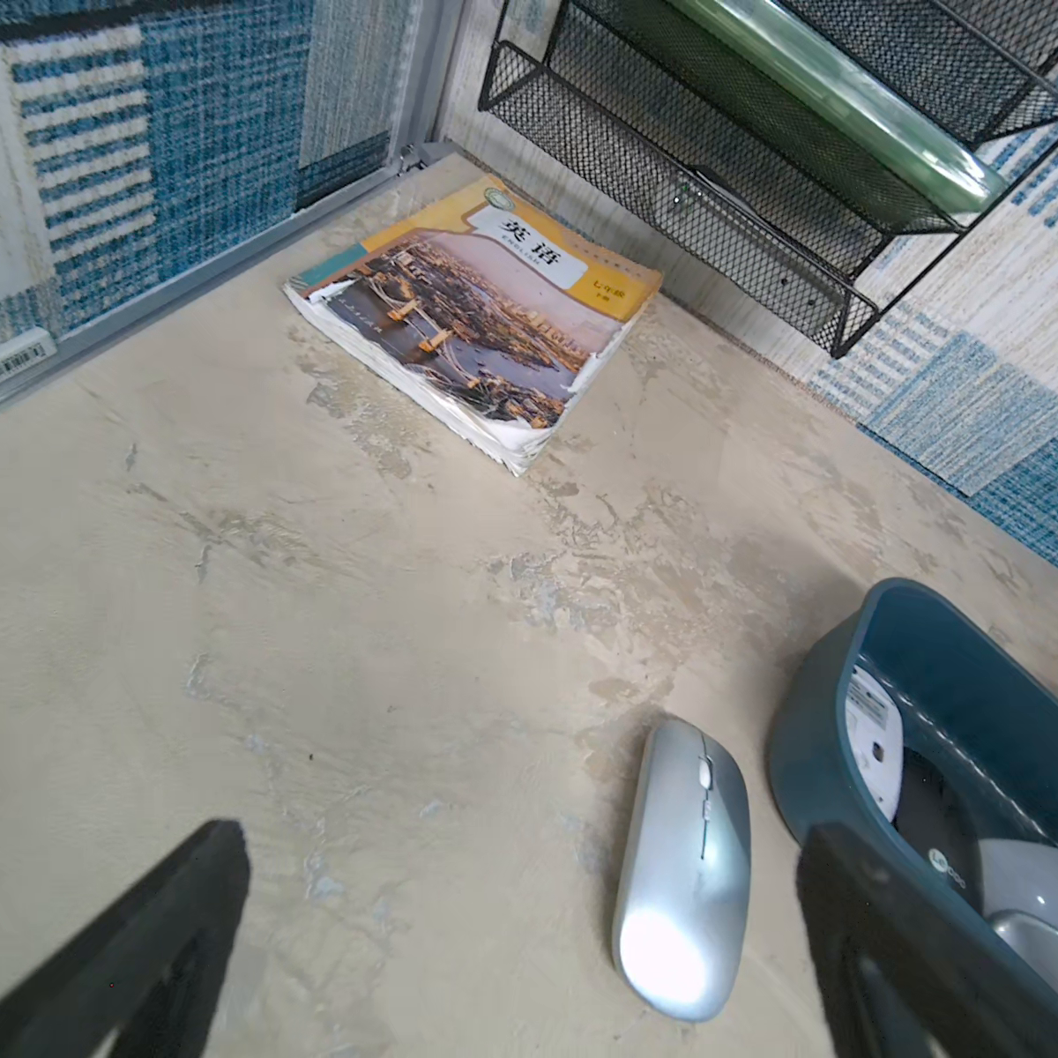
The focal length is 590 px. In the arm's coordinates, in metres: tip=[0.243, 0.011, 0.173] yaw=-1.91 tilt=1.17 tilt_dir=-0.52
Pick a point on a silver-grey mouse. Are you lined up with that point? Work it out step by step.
Silver-grey mouse: pixel (678, 935)
Where the gripper would land, going straight down: (358, 939)
Error right in the image: about 0.116 m
Error up in the image: about 0.003 m
Image right, in the arm's axes = (cos(yaw), sin(yaw)) = (cos(-1.91), sin(-1.91)) = (-0.333, -0.943)
Image up, in the arm's axes = (-sin(yaw), cos(yaw)) = (0.943, -0.333)
Move = error right * image right + error up * image up = 0.116 * (-0.333, -0.943) + 0.003 * (0.943, -0.333) = (-0.036, -0.110) m
New position = tip + move = (0.243, 0.011) + (-0.036, -0.110) = (0.207, -0.099) m
Length of the move = sqrt((-0.036)^2 + (-0.110)^2) = 0.116 m
Lined up (within 0.02 m)? 0.116 >= 0.02, so no
